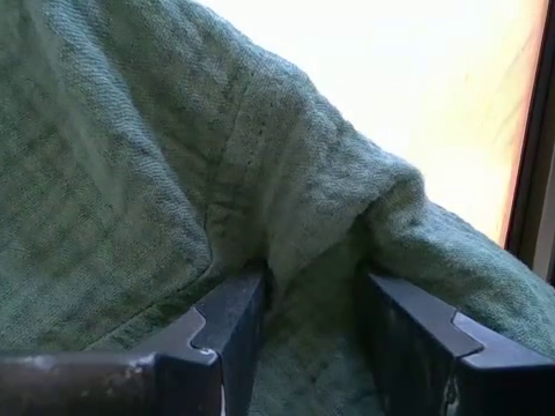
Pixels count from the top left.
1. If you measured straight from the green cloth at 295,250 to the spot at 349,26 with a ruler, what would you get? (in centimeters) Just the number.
8
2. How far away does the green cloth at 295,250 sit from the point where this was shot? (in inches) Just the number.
4
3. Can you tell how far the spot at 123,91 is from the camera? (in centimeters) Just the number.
10
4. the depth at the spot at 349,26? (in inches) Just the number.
5
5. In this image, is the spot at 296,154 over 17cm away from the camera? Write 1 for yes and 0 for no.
0
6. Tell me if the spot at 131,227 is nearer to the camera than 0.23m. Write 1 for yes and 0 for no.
1
